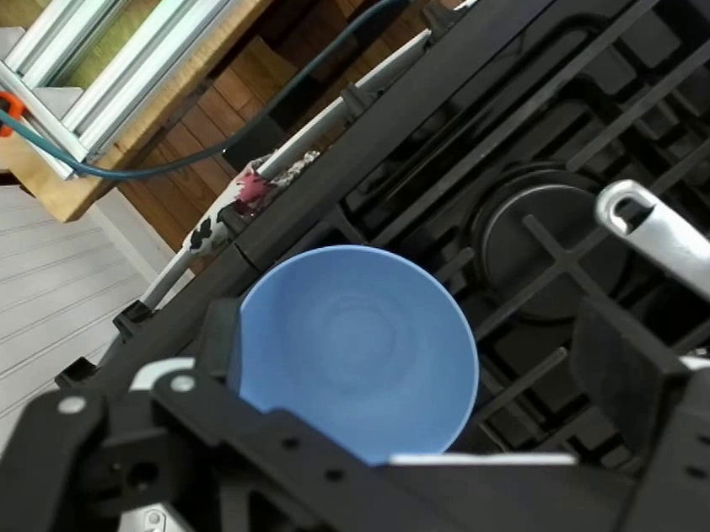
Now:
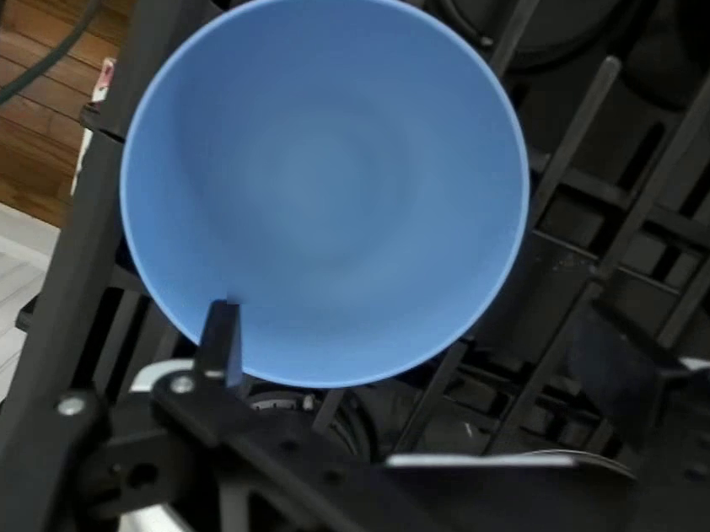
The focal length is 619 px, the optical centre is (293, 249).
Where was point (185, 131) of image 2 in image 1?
[291, 281]
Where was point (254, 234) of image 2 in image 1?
[302, 350]
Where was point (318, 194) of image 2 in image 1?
[352, 343]
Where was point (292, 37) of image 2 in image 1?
[376, 262]
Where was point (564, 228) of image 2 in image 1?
[500, 430]
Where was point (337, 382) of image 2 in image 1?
hidden
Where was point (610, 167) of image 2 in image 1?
[547, 405]
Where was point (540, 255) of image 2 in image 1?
[478, 441]
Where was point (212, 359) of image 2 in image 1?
on the gripper
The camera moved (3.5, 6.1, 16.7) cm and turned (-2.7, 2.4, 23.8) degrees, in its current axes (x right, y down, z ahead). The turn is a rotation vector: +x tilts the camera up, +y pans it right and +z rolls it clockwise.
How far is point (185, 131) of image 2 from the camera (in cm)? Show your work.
Same point in image 1: (291, 281)
Lens distortion: small
With the camera's turn undone = (291, 281) rotated by (2.7, -2.4, -23.8) degrees = (273, 256)
Disparity in y = 256 − 131 = 125 px
Pixels from centre = 256 − 249 = 7 px
Depth = (focal length × move down − pixels from centre × move ahead) / disparity = (619 × 6.1 − 7 × 16.7) / 125 = (3775.9 − 116.9) / 125 = 3659 / 125 = 29.3 cm
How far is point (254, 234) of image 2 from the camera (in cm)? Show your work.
Same point in image 1: (302, 350)
Lens distortion: small
With the camera's turn undone = (302, 350) rotated by (2.7, -2.4, -23.8) degrees = (311, 314)
Disparity in y = 314 − 234 = 80 px
Pixels from centre = 314 − 249 = 65 px
Depth = (focal length × move down − pixels from centre × move ahead) / disparity = (619 × 6.1 − 65 × 16.7) / 80 = (3775.9 − 1085.5) / 80 = 2690.4 / 80 = 33.6 cm
